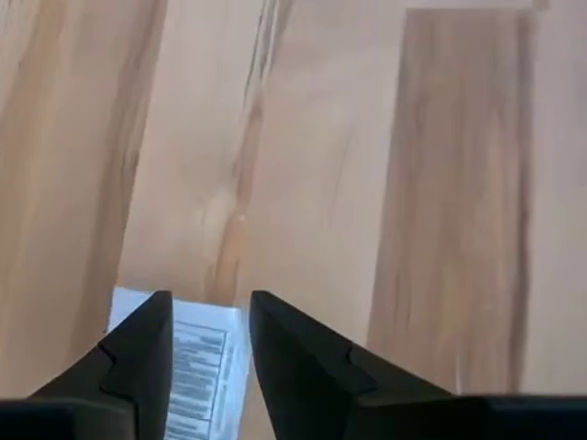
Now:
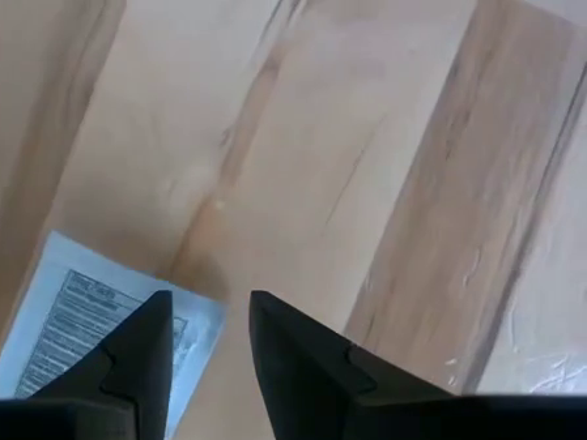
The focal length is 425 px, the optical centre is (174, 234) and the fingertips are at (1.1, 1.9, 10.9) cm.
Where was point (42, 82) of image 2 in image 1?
[105, 163]
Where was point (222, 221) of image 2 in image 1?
[246, 231]
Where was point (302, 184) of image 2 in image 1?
[302, 188]
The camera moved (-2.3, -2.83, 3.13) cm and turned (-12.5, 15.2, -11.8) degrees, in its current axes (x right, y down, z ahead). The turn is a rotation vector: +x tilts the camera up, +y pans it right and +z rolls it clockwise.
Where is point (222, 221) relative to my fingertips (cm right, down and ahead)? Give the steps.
In image 1: (246, 231)
Lens distortion: small
Corrected for the turn = (246, 231) rotated by (12.5, -15.2, 11.8) degrees = (142, 141)
Shift in x = 142 − 222 = -80 px
Pixels from centre = 142 − 174 = -32 px
Depth = (focal length × move right − pixels from centre × move ahead) ÷ shift = (425 × (-2.3) − (-32) × 3.13) ÷ (-80) = (-977.5 − (-100.16)) ÷ (-80) = -877.34 ÷ (-80) = 11.0 cm
Right of the camera = (x − centre x) × depth ÷ focal length = (222 − 174) × 11.0 ÷ 425 = 1.2 cm
Down from the camera = (y − centre y) × depth ÷ focal length = (221 − 234) × 11.0 ÷ 425 = -0.3 cm
Offset = (right, down, depth) − fingertips = (1.2, -0.3, 11.0) − (1.1, 1.9, 10.9) = (0.1, -2.2, 0.1) cm
Would the fingertips close on that exact spot? no
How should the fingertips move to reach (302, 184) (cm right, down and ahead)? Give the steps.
In image 1: (302, 188)
Lens distortion: small
Corrected for the turn = (302, 188) rotated by (12.5, -15.2, 11.8) degrees = (205, 111)
Shift in x = 205 − 302 = -97 px
Pixels from centre = 205 − 174 = 31 px
Depth = (focal length × move right − pixels from centre × move ahead) ÷ shift = (425 × (-2.3) − 31 × 3.13) ÷ (-97) = (-977.5 − 97.03) ÷ (-97) = -1074.53 ÷ (-97) = 11.1 cm
Right of the camera = (x − centre x) × depth ÷ focal length = (302 − 174) × 11.1 ÷ 425 = 3.3 cm
Down from the camera = (y − centre y) × depth ÷ focal length = (184 − 234) × 11.1 ÷ 425 = -1.3 cm
Offset = (right, down, depth) − fingertips = (3.3, -1.3, 11.1) − (1.1, 1.9, 10.9) = (2.2, -3.2, 0.2) cm
Would the fingertips close on that exact spot? no
